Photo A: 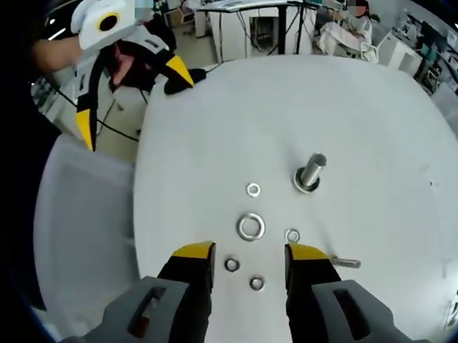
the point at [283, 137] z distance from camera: 247 millimeters
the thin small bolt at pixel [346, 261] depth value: 121 millimeters
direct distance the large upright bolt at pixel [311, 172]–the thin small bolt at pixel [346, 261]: 109 millimeters
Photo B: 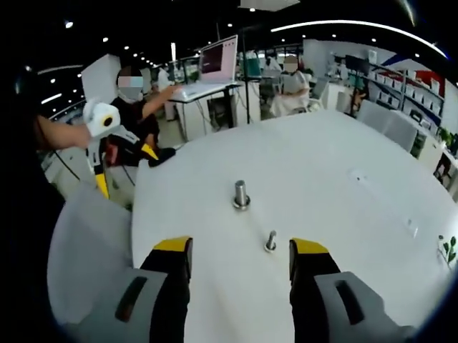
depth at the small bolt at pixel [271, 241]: 215 millimeters
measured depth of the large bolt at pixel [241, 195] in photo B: 283 millimeters
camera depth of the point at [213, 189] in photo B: 363 millimeters
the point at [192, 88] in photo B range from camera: 651 millimeters
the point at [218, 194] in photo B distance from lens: 348 millimeters
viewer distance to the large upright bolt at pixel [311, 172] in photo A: 163 millimeters
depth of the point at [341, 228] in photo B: 236 millimeters
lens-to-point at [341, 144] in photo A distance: 225 millimeters
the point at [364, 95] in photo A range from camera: 272 millimeters
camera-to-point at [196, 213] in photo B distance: 312 millimeters
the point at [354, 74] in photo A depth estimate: 315 millimeters
